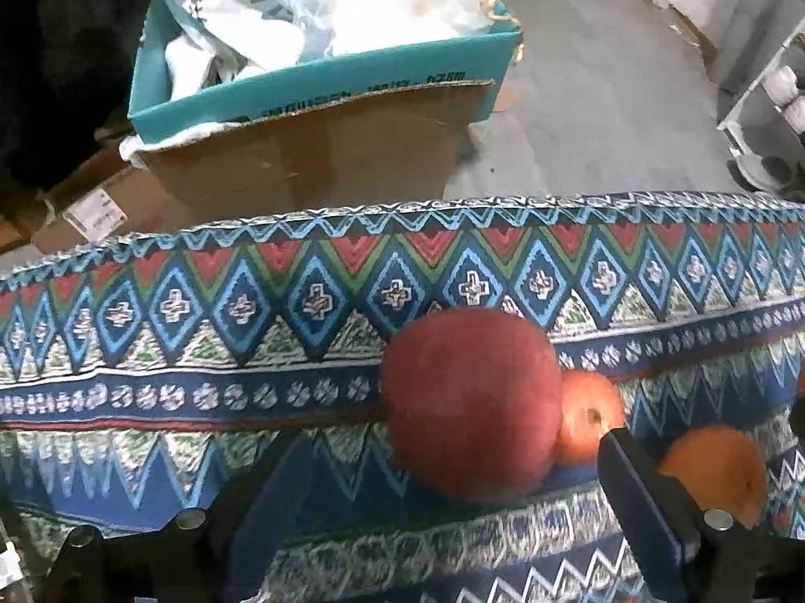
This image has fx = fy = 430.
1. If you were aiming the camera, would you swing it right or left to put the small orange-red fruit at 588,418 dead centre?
right
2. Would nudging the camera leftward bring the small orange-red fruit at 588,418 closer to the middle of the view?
no
